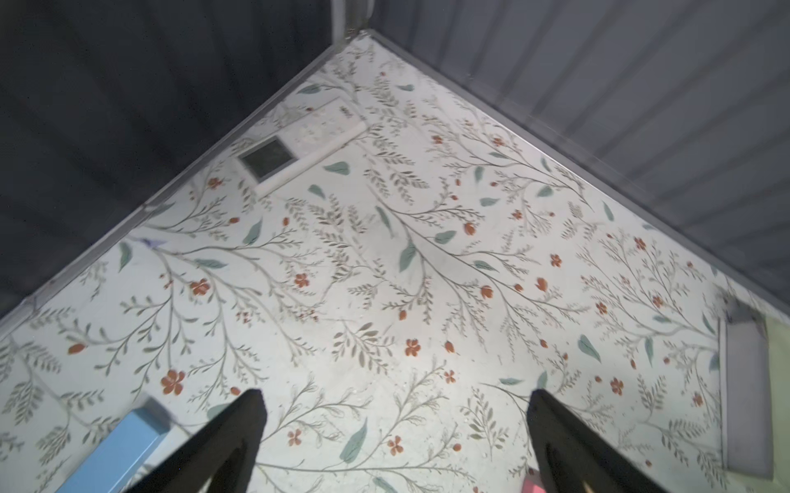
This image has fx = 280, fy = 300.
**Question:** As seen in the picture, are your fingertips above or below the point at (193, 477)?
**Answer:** above

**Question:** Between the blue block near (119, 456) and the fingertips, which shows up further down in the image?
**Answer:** the blue block near (119, 456)

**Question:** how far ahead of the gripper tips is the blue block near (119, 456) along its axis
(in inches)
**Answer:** 2.0 in

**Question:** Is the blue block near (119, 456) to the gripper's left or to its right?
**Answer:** left

